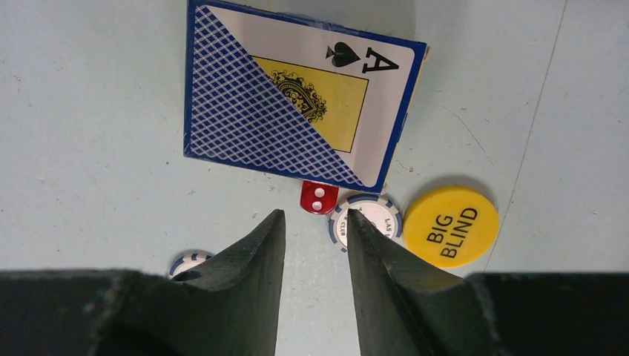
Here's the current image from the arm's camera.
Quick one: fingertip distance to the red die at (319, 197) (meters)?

about 0.009m

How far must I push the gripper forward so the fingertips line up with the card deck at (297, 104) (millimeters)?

about 24mm

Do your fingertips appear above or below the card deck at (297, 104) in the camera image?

below

